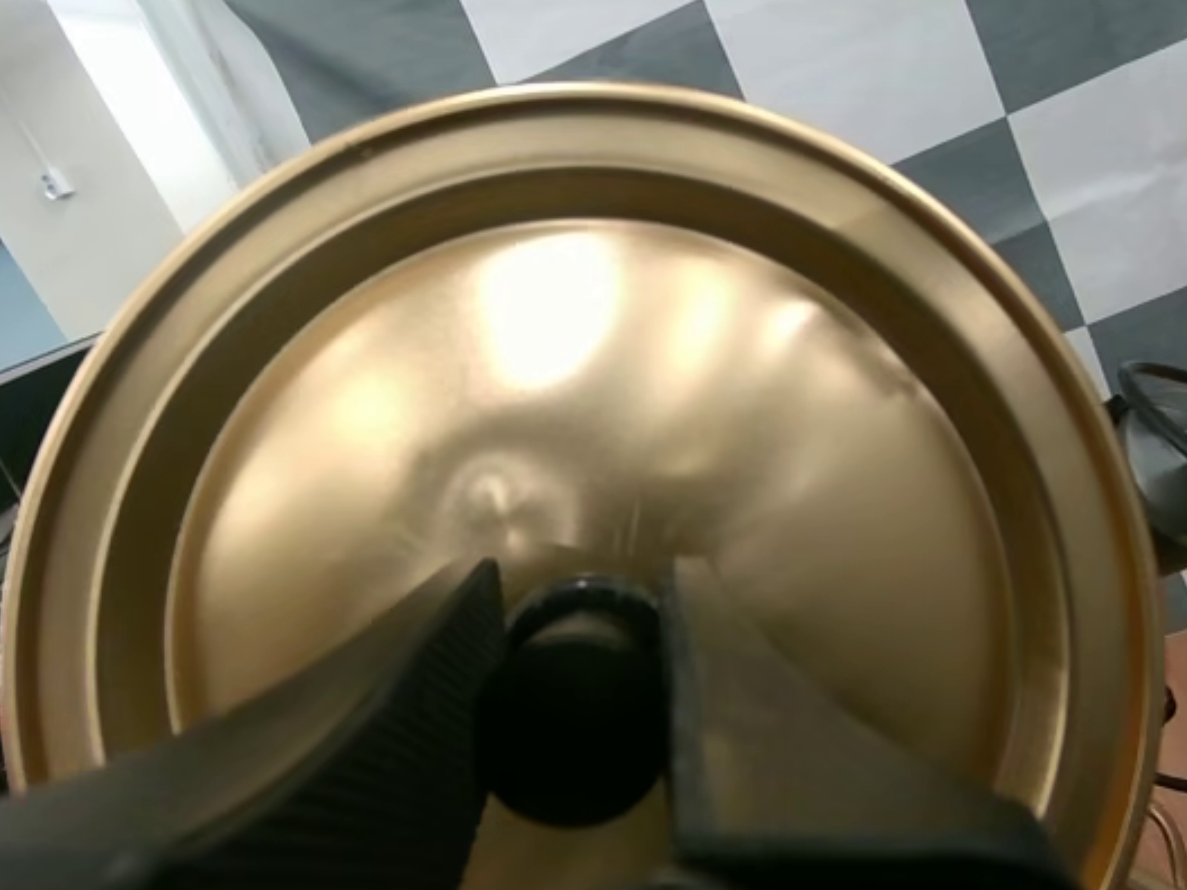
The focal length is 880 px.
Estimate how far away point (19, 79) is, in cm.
344.5
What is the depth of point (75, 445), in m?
0.140
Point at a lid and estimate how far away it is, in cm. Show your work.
Pixel: (557, 330)
Edge pixels: (64, 404), (1140, 523)
Size in pixels = sqrt((1140 - 64)**2 + (523 - 404)**2) = 1083 px
True size ~ 17.3 cm
Depth = focal length * true size / size in pixels = 880 * 17.3 / 1083 = 14.1 cm
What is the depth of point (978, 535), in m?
0.144
